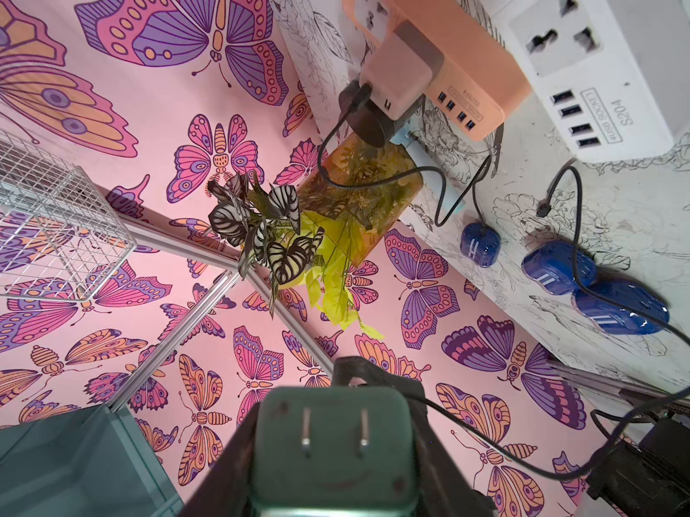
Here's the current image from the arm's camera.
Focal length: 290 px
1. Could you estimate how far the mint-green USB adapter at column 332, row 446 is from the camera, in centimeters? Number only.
7.6
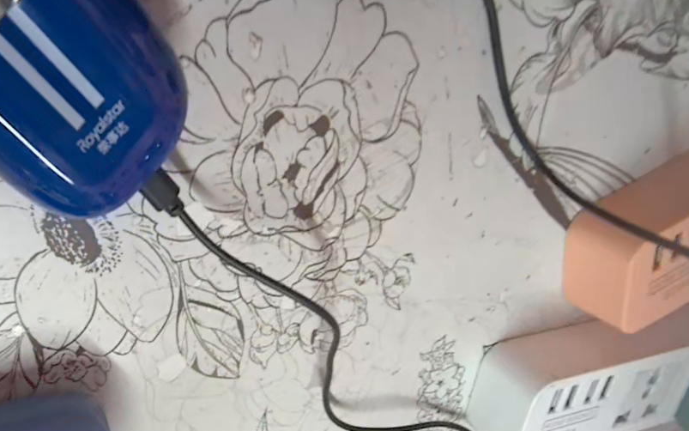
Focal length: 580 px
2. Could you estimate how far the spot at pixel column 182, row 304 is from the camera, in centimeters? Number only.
20.5
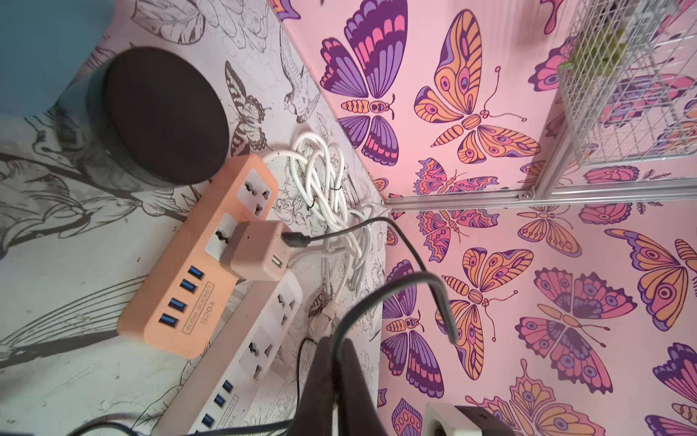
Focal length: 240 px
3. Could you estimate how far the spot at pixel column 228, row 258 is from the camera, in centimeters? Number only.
18.8
